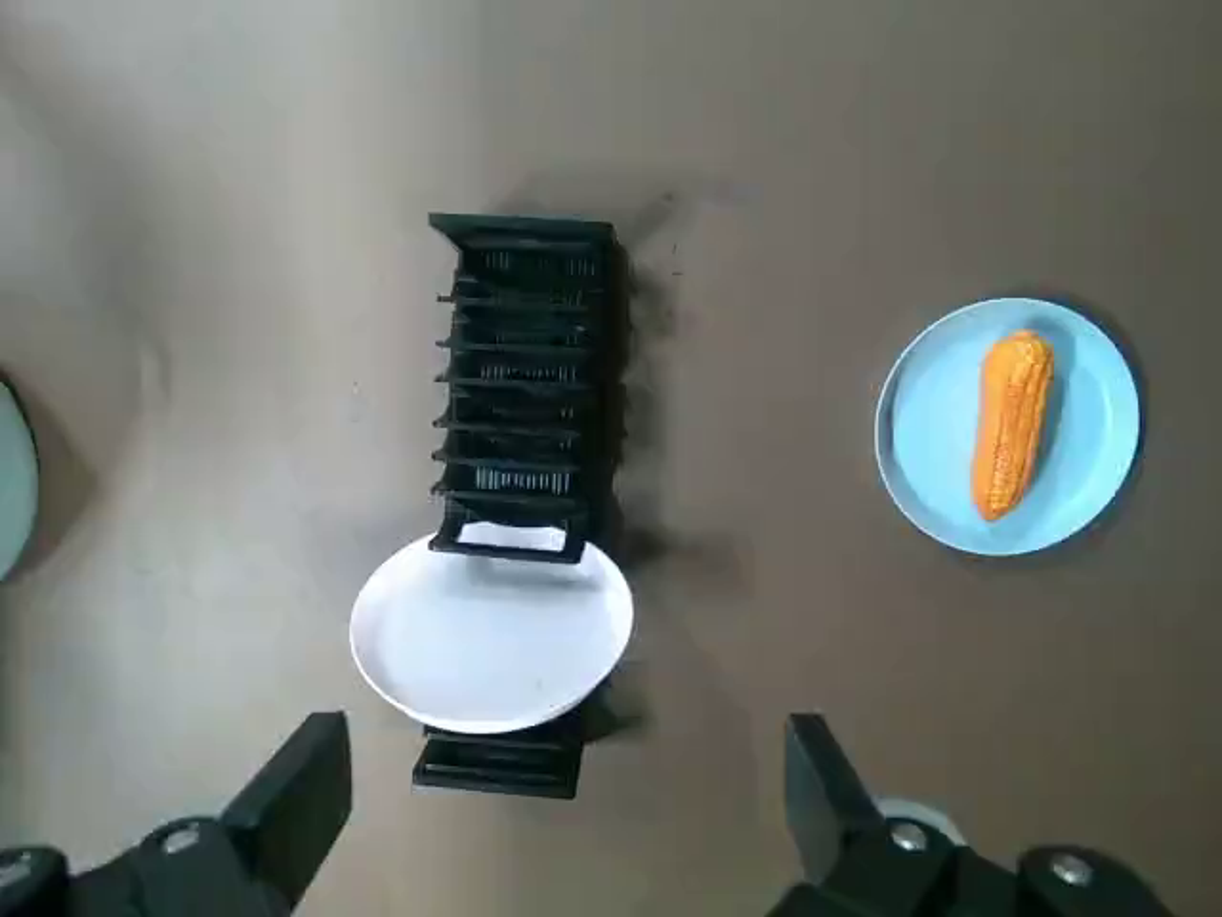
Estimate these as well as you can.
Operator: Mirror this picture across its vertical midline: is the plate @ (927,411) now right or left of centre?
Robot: left
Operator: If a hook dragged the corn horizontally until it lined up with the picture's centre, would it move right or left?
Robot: left
